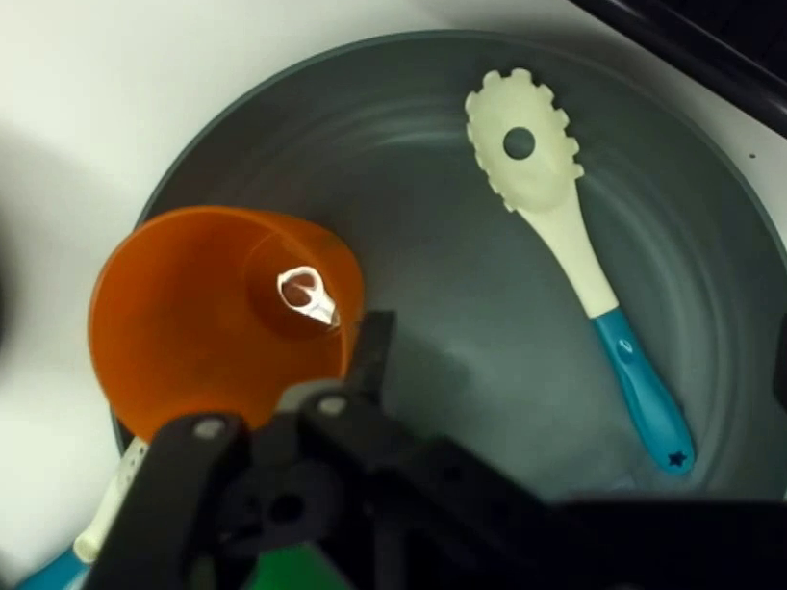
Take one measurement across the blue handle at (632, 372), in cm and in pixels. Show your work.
True size ≈ 7.0 cm
Edges: (602, 314), (685, 472)
Apparent size = √((685 - 602)² + (472 - 314)²) = 178 px
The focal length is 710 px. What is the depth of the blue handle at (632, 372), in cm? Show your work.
Depth = focal length × true size / apparent size = 710 × 7.0 / 178 = 27.9 cm
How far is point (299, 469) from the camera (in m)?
0.11
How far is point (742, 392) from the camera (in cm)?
25.9
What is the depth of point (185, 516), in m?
0.09
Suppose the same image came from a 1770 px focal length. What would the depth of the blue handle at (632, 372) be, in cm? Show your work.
Depth = focal length × true size / apparent size = 1770 × 7.0 / 178 = 69.6 cm
